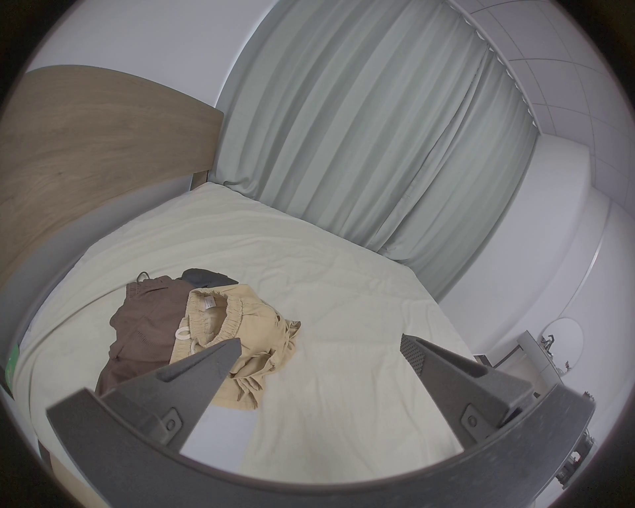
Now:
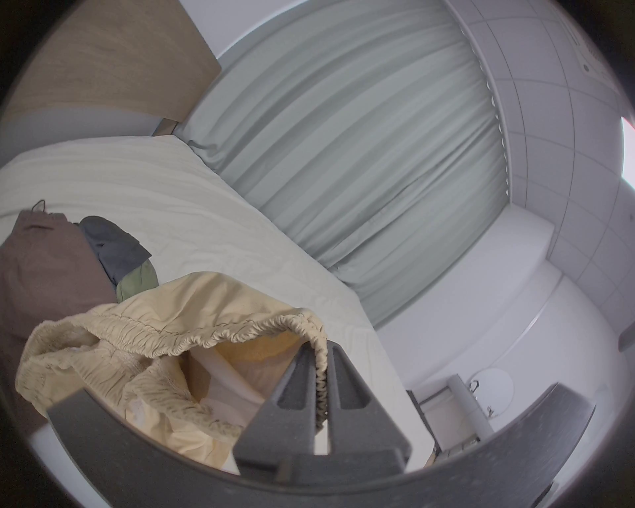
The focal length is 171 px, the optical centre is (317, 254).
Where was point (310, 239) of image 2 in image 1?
[354, 230]
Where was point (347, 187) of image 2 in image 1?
[373, 173]
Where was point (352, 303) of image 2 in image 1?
[408, 278]
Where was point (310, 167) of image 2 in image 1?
[332, 167]
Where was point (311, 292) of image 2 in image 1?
[365, 277]
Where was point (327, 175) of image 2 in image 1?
[350, 168]
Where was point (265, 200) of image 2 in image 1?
[304, 208]
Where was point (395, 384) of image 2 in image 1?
[458, 349]
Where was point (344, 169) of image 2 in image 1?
[364, 157]
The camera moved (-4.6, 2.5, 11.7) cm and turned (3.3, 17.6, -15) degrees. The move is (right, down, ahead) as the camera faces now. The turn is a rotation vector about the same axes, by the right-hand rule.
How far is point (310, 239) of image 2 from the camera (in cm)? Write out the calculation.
Match in image 1: (354, 230)
Lens distortion: small
Without the rotation = (354, 230) rotated by (-3.3, -17.6, 15) degrees = (305, 244)
Shift in x = 305 − 310 = -5 px, too small to triangulate
Estimated depth ≈ 134.3 cm
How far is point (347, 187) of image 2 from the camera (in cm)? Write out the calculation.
Match in image 1: (373, 173)
Lens distortion: too large to triangulate
Estimated depth ≈ 115.2 cm
